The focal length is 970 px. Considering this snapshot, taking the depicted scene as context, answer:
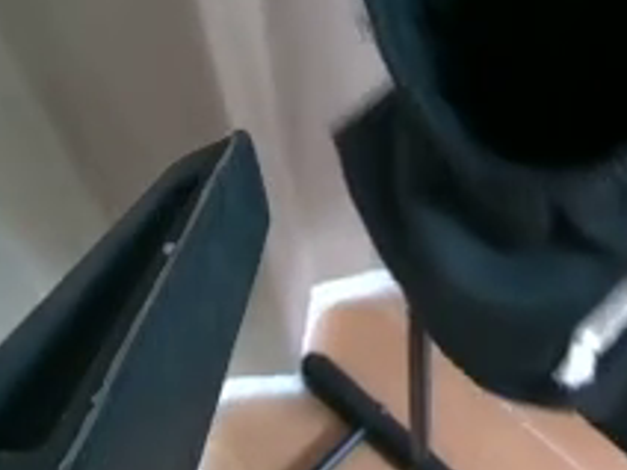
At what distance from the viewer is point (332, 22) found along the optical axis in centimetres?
86.2

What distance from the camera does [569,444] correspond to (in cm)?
124.7

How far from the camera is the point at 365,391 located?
4.077 feet

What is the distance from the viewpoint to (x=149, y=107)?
2.560 feet

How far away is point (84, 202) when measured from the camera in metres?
0.809
